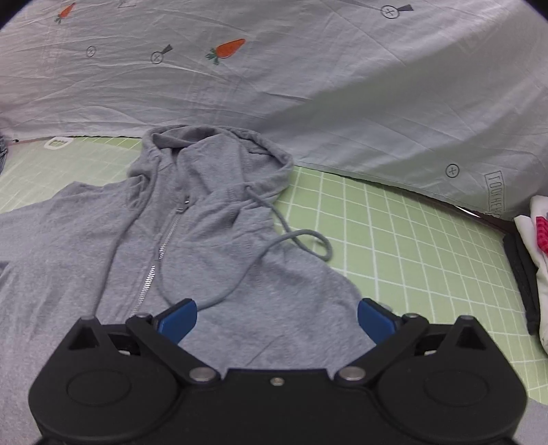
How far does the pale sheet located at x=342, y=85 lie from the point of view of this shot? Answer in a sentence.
The range from the camera to the pale sheet located at x=342, y=85 is 335 millimetres.
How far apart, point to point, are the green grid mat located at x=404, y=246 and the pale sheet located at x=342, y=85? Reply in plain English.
Straight-line distance, the green grid mat located at x=404, y=246 to the pale sheet located at x=342, y=85: 258 millimetres.
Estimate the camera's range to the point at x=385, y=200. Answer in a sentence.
The scene depth at the point at x=385, y=200 is 400 millimetres.
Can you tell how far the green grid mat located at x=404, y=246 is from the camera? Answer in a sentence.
In this image, the depth of the green grid mat located at x=404, y=246 is roughly 323 millimetres.
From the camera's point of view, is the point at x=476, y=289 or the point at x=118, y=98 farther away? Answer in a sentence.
Comparing the point at x=476, y=289 and the point at x=118, y=98, the more distant object is the point at x=118, y=98.
